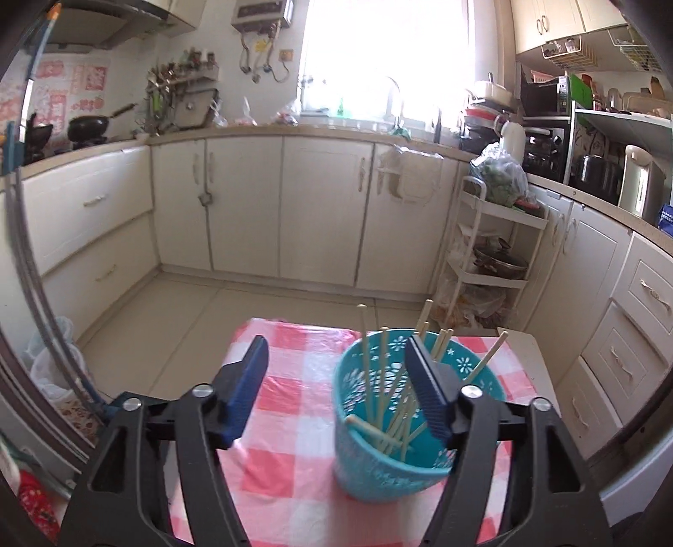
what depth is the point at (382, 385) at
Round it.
About 20 cm
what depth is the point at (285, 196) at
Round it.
About 106 cm
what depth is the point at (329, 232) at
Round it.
About 113 cm
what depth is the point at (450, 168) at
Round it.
About 95 cm
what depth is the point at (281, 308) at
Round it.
About 116 cm
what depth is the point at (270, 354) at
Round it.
About 37 cm
